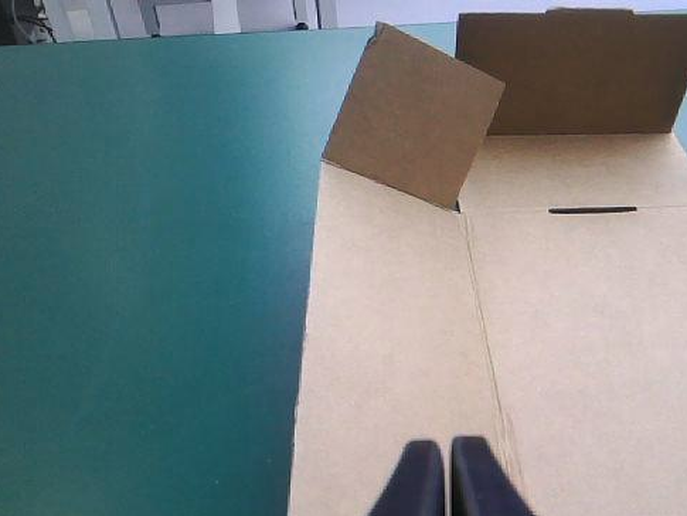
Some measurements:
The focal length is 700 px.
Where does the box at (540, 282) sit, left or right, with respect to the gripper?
Right
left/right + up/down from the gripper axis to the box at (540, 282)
61 mm right, then 64 mm down
